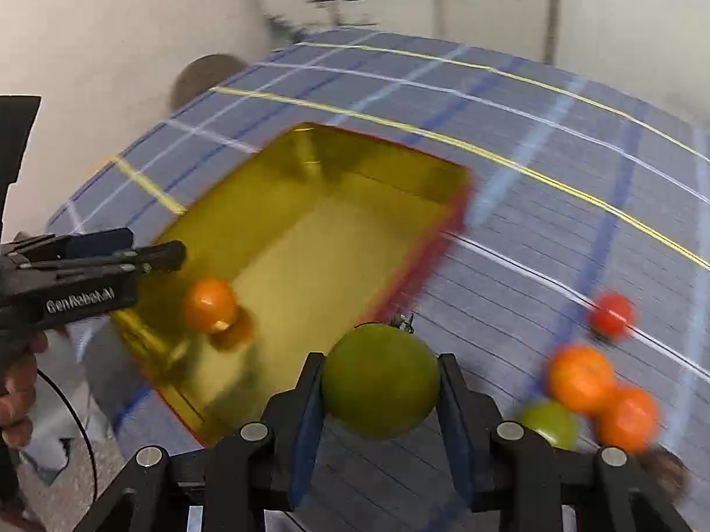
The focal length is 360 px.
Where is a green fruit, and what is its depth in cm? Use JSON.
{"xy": [380, 380], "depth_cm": 9.7}
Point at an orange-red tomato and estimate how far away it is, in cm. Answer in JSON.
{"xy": [580, 377], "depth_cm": 16.0}
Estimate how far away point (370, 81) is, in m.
0.452
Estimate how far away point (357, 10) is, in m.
1.126
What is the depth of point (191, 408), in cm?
20.2
